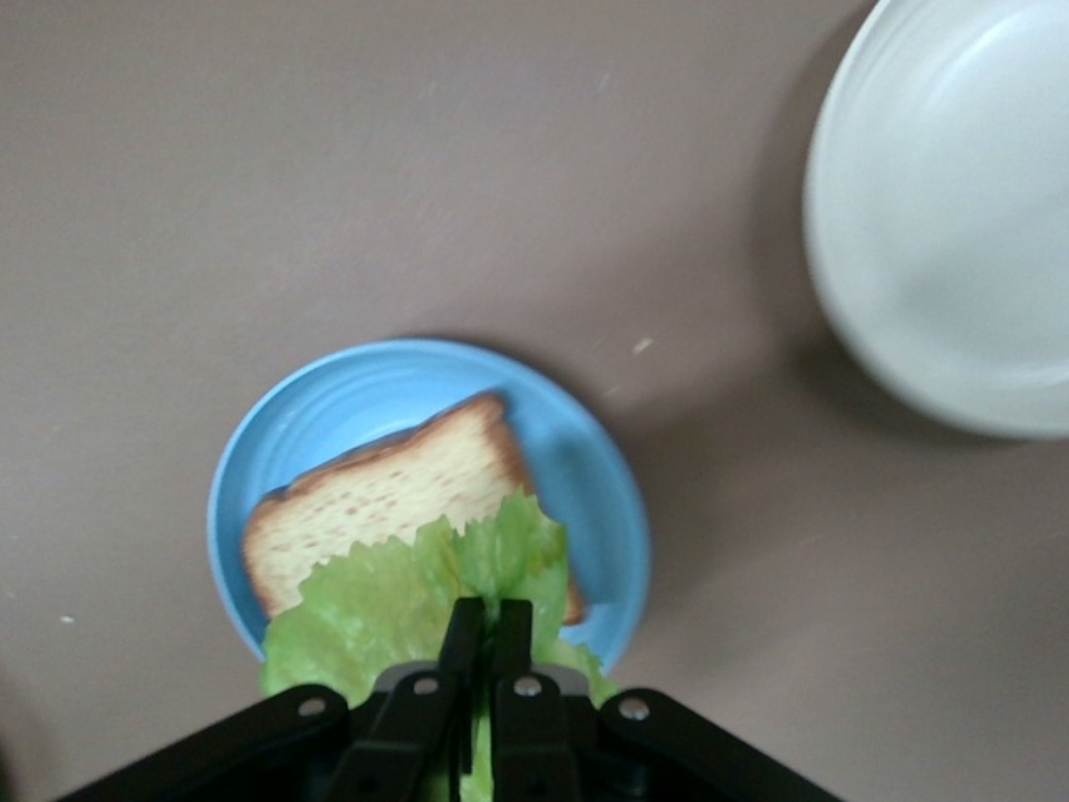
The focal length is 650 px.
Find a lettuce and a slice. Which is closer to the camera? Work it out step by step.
Lettuce: pixel (366, 612), depth ≈ 16.1 cm
Slice: pixel (378, 500), depth ≈ 28.4 cm
Depths: 16.1 < 28.4
Closer: lettuce
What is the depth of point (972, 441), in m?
0.28
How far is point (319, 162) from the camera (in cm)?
27.7
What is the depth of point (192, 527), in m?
0.33
